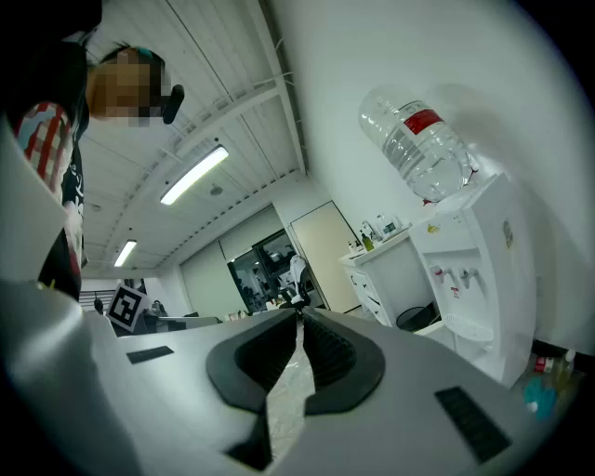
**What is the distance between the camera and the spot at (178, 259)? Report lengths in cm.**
About 324.6 cm.

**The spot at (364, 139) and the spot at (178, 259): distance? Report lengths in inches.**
About 187.2 in.

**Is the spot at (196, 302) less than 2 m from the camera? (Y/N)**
N.

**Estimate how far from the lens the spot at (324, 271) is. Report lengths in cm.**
About 217.7 cm.

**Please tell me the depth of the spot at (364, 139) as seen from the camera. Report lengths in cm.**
About 87.0 cm.

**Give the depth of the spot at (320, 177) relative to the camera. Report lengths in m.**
About 2.480 m.

